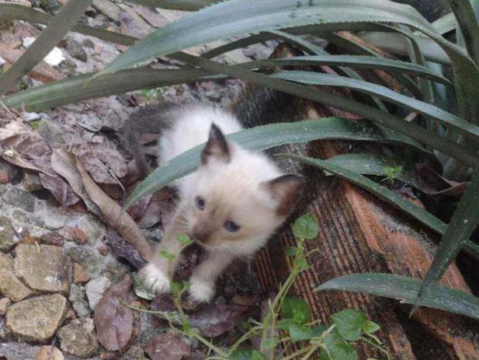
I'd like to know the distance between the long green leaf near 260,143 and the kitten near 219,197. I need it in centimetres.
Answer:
5.1 cm
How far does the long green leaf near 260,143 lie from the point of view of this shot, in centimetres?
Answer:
48.0 cm
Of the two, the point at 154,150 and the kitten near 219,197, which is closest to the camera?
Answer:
the kitten near 219,197
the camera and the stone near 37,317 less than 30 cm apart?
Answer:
no
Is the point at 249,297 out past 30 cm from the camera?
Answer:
yes
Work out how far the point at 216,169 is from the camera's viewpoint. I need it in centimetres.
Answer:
49.7 cm
